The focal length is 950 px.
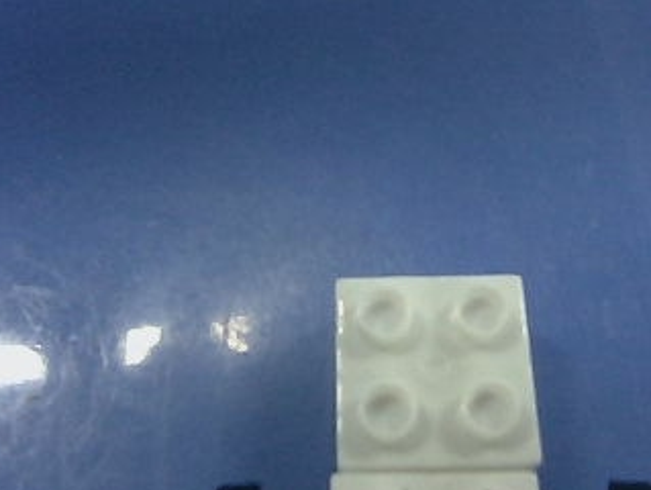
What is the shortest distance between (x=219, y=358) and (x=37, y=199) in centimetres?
5.1

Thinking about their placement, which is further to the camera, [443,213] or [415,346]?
[443,213]

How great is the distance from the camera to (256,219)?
192 mm

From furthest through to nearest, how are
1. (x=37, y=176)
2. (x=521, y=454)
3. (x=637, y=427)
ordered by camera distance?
(x=37, y=176) → (x=637, y=427) → (x=521, y=454)

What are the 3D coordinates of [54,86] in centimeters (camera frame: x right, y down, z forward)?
(-5.9, -3.4, 20.6)

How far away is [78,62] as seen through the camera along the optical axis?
20.9cm

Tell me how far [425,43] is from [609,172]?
4.9 centimetres

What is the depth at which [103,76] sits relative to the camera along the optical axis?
0.207 m

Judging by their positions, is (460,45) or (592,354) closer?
(592,354)

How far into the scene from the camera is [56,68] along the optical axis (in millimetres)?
208

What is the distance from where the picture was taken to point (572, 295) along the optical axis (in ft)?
0.601

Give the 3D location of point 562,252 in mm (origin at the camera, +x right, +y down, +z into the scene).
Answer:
(47, 1, 187)

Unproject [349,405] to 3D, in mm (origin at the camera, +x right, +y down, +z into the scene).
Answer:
(4, 26, 155)

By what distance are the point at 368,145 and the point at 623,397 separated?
0.071 m

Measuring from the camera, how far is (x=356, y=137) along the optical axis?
19.9cm

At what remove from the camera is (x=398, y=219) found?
0.627 feet

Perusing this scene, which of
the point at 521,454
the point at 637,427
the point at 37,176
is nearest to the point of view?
the point at 521,454

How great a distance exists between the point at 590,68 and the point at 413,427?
0.319ft

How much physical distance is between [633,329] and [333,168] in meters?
0.067

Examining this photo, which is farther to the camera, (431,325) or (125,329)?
(125,329)

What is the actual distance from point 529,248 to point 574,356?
23mm

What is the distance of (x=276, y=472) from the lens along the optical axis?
0.559 ft

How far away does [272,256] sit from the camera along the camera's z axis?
18.8cm
